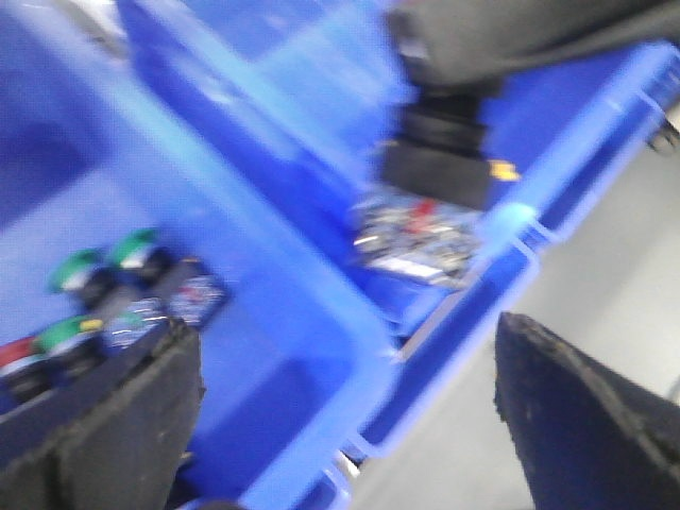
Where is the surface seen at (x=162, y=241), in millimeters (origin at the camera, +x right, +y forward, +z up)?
(-128, 374, -7)

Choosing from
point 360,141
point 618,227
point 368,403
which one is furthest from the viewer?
point 618,227

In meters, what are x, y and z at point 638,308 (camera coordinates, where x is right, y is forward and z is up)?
(0.753, 1.332, -0.196)

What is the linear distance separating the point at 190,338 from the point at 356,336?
0.422 feet

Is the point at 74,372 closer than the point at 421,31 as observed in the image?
No

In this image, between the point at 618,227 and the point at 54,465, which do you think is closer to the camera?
the point at 54,465

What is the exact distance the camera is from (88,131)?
1.119ft

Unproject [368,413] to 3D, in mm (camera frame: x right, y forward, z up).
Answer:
(11, 212, -74)

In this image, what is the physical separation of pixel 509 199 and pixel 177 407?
0.696 ft

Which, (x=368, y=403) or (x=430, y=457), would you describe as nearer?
(x=368, y=403)

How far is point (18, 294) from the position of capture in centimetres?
36.6

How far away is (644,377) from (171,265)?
49.79 inches

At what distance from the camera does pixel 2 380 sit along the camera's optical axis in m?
0.319

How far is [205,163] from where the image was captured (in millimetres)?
250

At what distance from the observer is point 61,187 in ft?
1.324

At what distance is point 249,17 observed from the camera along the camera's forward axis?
502mm

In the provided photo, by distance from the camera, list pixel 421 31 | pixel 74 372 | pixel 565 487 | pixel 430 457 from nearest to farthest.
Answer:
pixel 565 487
pixel 421 31
pixel 74 372
pixel 430 457

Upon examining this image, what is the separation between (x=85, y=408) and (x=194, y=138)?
200 mm

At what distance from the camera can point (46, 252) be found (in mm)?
381

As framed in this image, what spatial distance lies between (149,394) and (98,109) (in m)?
0.246

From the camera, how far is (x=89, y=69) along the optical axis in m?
0.264

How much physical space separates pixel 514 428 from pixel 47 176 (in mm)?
409

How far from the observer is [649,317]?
1323 mm
